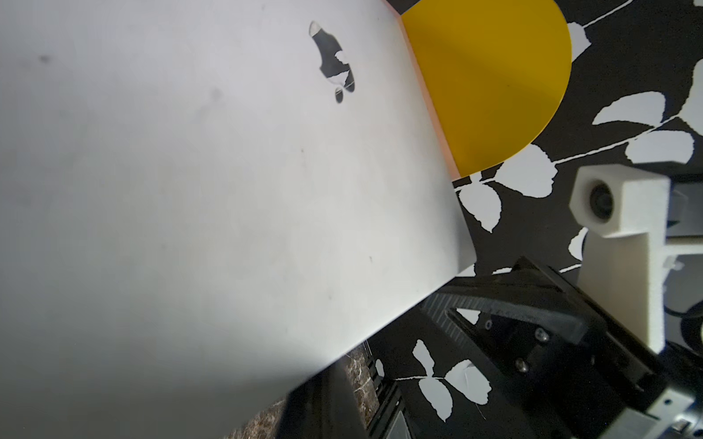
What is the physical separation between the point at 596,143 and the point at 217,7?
27.83 inches

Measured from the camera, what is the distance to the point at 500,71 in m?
0.32

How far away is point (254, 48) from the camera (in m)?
0.09

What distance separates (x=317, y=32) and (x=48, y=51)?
4.08 inches

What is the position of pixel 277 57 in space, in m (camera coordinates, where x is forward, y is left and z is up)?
(0.093, 0.025, 0.051)

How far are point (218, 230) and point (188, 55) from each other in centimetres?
3.9

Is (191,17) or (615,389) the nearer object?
(191,17)

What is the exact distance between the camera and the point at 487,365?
0.18m

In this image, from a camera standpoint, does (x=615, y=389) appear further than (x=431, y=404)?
No

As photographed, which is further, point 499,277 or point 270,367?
point 499,277

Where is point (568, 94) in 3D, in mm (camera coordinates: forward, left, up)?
(593, -403, 222)

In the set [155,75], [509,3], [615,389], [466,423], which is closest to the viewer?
[155,75]

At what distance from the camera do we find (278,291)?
0.232 feet

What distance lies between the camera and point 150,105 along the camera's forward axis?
5.3 cm

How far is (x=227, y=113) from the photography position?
6.9 centimetres

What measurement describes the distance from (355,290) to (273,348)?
3.5 centimetres

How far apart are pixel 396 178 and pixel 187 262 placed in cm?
11.5

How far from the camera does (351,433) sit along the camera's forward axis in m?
0.07

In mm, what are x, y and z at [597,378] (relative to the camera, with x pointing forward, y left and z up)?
(162, -117, -71)

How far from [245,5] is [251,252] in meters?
0.07

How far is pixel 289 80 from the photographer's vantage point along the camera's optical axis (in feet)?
0.31

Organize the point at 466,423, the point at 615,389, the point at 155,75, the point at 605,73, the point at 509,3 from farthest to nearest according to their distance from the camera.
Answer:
the point at 466,423, the point at 605,73, the point at 509,3, the point at 615,389, the point at 155,75

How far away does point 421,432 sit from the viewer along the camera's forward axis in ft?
2.87
